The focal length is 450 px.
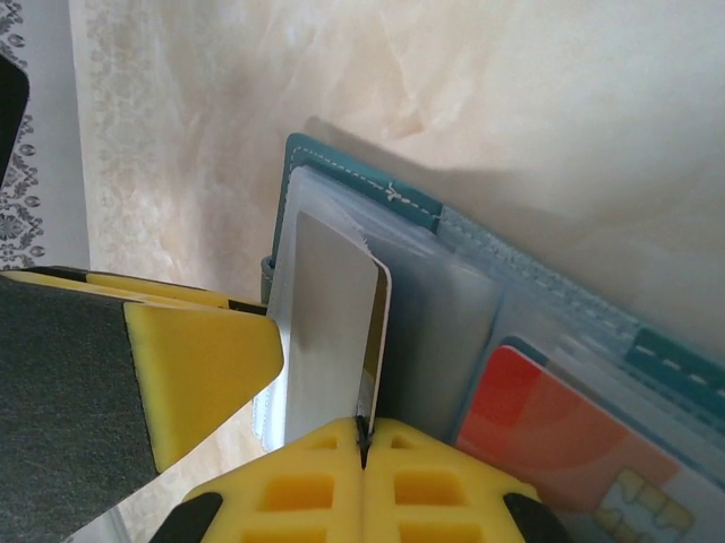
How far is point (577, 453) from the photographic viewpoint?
0.072 m

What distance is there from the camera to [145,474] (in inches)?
3.50

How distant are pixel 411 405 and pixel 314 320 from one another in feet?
0.127

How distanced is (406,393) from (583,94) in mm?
69

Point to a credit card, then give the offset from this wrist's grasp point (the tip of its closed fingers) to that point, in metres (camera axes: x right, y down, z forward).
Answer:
(329,328), offset (-0.010, -0.021, 0.026)

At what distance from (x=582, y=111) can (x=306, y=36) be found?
0.089m

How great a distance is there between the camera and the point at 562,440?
0.241 feet

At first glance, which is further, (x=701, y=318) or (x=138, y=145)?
(x=138, y=145)

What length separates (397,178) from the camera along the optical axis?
0.344 ft

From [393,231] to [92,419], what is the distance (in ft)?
0.239

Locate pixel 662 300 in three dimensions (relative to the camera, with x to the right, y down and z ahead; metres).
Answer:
(0.044, 0.004, 0.065)

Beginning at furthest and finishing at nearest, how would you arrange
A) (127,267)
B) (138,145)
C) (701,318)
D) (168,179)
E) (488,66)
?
(127,267) > (138,145) > (168,179) > (488,66) > (701,318)

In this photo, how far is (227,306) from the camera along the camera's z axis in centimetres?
14.2

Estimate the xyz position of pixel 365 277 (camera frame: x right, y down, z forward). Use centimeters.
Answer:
(0.1, 0.0, 10.5)

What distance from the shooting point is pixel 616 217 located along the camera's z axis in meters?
0.068

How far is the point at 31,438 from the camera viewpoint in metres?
0.085

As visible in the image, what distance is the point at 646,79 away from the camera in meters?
0.064

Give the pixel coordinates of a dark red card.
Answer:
(555, 430)

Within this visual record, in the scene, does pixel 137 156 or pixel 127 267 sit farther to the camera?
pixel 127 267
